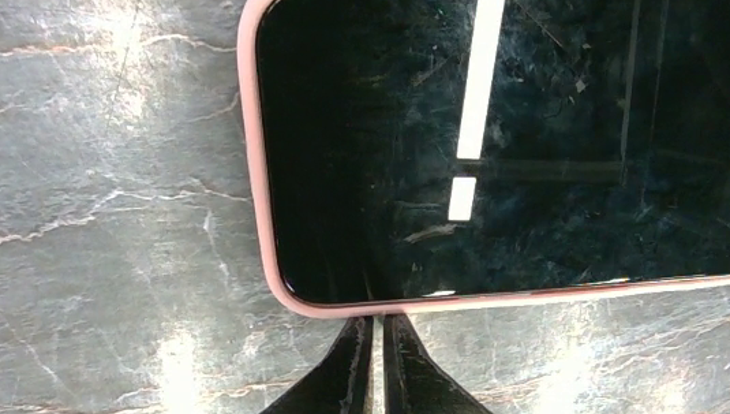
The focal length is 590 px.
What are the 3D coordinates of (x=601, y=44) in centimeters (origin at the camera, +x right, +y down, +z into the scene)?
(4.6, -3.2, 11.5)

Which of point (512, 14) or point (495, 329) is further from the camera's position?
point (495, 329)

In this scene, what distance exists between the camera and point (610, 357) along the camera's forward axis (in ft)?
0.567

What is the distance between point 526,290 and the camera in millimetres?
141

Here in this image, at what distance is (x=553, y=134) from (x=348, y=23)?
4.8 centimetres

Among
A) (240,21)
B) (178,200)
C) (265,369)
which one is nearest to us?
(240,21)

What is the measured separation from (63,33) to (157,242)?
4.6 centimetres

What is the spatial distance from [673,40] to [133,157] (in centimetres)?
11.1

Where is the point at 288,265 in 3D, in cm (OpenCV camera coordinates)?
(-1.7, 1.3, 12.9)

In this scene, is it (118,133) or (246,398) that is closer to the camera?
(118,133)

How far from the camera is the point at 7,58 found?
112mm

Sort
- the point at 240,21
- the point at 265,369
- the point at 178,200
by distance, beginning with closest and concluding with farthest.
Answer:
1. the point at 240,21
2. the point at 178,200
3. the point at 265,369

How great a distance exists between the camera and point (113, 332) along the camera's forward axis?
143mm

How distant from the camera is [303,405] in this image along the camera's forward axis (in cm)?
8.5

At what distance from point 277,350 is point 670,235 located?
10.2 centimetres

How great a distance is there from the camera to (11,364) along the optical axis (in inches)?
5.61

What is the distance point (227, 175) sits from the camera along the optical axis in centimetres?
12.9

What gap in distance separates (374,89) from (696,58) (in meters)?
0.066

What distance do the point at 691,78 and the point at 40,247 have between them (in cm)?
14.3

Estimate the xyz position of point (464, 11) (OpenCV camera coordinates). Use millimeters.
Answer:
(18, -35, 109)

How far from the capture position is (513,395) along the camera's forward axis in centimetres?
17.4

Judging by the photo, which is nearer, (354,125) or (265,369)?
(354,125)

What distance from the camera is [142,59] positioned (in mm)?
115
